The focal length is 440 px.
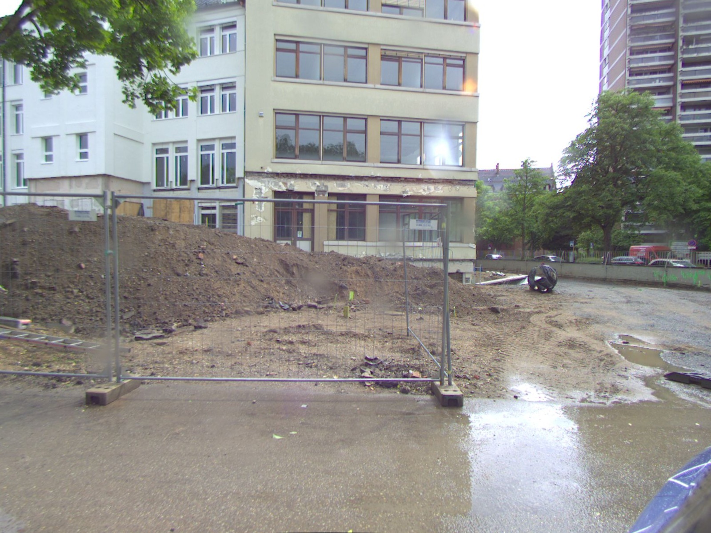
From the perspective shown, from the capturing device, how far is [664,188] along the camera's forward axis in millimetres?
29820

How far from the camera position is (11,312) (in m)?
7.79

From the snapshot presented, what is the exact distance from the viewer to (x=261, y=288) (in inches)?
439

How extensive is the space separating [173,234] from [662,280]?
2514 cm

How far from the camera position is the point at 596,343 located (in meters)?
8.17

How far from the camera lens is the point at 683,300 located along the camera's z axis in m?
16.3

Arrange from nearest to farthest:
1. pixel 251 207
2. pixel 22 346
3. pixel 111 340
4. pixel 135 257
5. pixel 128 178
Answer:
pixel 22 346 < pixel 111 340 < pixel 135 257 < pixel 251 207 < pixel 128 178

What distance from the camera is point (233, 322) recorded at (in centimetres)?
860

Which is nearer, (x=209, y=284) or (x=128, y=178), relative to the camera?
(x=209, y=284)

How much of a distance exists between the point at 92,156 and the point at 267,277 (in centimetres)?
2287

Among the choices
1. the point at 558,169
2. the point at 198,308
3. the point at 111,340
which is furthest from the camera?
the point at 558,169

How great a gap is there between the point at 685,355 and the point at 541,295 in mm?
9765

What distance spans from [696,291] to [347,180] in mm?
16703

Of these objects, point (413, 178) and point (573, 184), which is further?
point (573, 184)

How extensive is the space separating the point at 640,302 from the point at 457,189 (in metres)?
12.0

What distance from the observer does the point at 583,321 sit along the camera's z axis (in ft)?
34.2

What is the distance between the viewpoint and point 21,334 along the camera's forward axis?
6.02 metres

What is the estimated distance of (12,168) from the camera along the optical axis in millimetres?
34363

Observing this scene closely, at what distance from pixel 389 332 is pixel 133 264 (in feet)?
19.5

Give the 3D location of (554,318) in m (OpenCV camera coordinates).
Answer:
(4.60, 1.16, 10.55)

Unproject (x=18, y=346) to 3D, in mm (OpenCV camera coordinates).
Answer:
(-4743, 1089, 5939)

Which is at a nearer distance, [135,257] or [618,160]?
[135,257]

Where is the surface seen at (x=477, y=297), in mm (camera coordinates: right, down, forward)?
(3774, 945, 14052)
